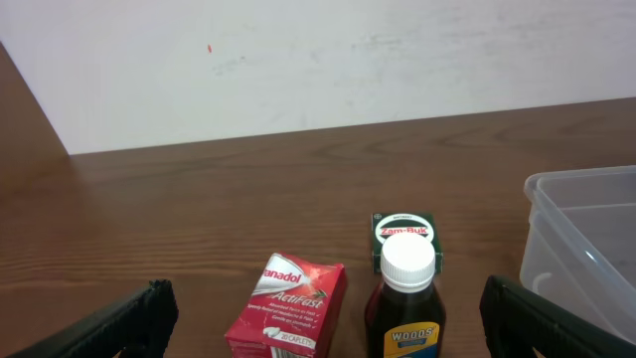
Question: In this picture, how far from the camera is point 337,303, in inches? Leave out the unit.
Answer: 10.7

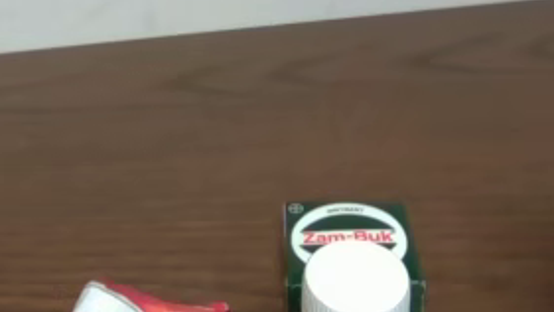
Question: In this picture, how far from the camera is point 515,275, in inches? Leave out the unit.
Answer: 13.5

